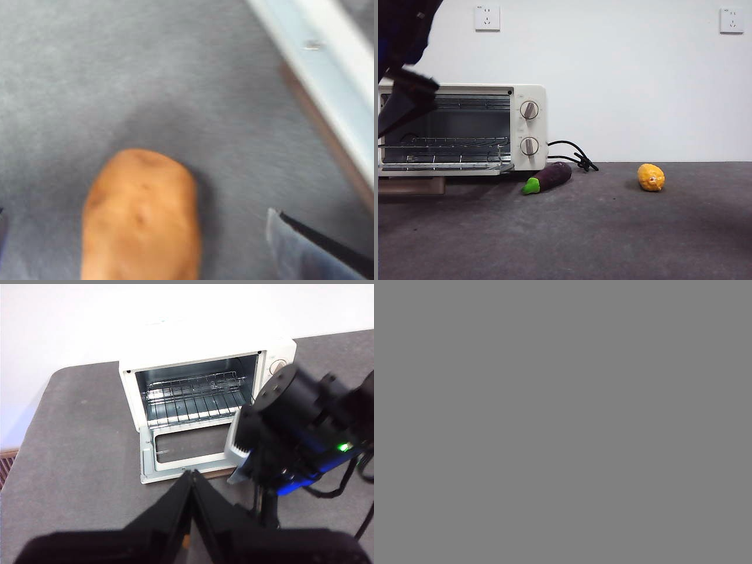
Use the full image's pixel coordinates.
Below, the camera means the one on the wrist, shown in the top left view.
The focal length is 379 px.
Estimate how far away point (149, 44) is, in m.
0.268
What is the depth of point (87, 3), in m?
0.284
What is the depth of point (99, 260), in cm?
18.0
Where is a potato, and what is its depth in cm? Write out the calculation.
Location: (140, 234)
Endpoints: (82, 240), (200, 240)
Size in pixels = 200 − 82 = 118 px
Real size ≈ 5.9 cm
Distance = focal length × real size / size in pixels = 379 × 5.9 / 118 = 18.9 cm
